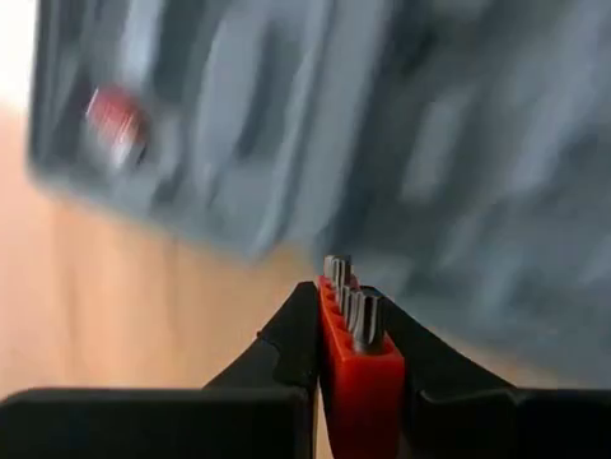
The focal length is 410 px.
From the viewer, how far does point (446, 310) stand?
13.6 centimetres

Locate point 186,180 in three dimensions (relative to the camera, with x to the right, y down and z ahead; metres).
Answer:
(-0.049, -0.020, 0.169)

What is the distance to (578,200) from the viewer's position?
0.391 ft

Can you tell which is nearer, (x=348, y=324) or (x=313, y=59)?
(x=348, y=324)

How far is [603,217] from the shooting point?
0.12 metres

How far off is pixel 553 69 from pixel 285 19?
0.09 m

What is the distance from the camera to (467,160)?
5.05 inches

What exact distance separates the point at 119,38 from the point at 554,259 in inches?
7.28

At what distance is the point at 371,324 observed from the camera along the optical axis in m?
0.07

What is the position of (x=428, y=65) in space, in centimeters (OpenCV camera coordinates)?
(3.8, -5.1, 12.9)

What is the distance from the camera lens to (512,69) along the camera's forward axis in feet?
0.40

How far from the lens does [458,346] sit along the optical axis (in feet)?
0.44

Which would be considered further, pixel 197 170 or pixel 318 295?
pixel 197 170

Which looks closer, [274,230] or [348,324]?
[348,324]

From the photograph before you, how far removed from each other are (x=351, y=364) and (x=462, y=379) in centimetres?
1.6

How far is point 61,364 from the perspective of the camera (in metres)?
0.21

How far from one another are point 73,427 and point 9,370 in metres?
0.26

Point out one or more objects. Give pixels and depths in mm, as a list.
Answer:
- small red bit holder (359, 364): 61 mm
